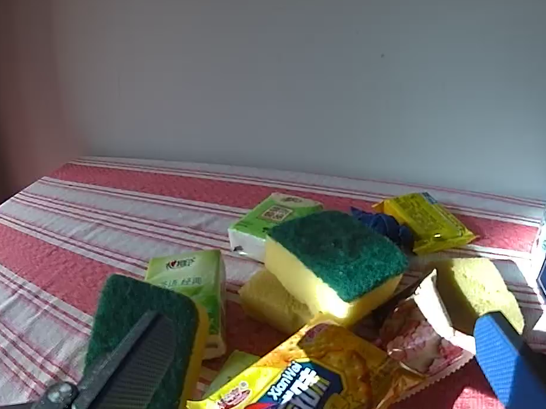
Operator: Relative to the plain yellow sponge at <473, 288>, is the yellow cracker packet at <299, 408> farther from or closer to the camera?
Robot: Closer
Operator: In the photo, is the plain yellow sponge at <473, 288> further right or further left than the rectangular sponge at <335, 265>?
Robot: Right
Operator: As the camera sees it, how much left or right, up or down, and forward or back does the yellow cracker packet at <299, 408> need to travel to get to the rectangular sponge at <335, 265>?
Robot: 0.6 inches to the right / 1.9 inches up / 2.9 inches forward
